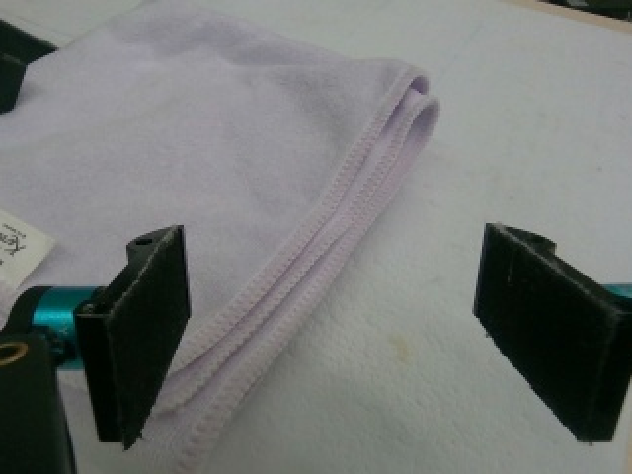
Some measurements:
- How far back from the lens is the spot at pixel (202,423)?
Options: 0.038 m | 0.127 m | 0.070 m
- 0.127 m
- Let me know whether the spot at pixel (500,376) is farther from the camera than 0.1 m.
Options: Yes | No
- Yes
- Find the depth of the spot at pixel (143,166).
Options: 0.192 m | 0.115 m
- 0.192 m
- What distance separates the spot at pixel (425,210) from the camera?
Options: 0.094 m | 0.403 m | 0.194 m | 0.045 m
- 0.194 m
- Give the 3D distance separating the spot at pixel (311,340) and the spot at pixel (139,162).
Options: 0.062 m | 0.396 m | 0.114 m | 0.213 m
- 0.114 m
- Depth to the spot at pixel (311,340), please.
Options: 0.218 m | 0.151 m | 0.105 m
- 0.151 m
